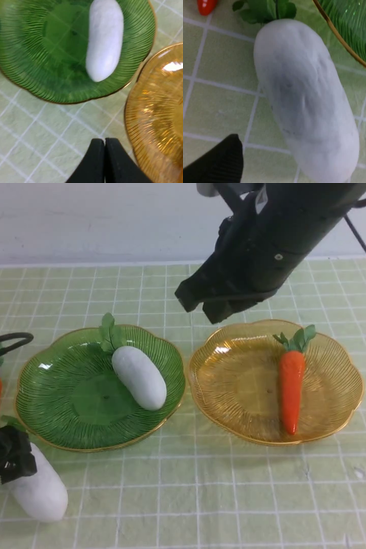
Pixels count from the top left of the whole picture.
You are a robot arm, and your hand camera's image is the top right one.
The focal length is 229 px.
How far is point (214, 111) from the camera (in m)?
0.17
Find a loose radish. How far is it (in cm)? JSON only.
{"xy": [301, 96], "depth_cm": 14.2}
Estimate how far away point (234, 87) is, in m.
0.18
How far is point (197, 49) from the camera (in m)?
0.17
